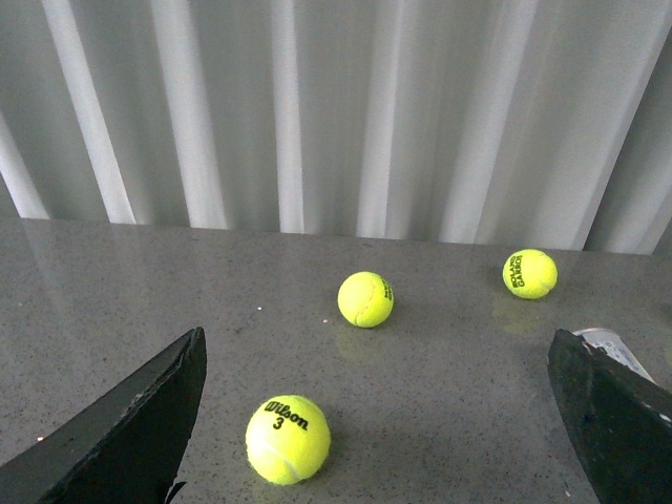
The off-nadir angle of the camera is 60 deg.
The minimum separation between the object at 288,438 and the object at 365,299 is 15.5 cm.
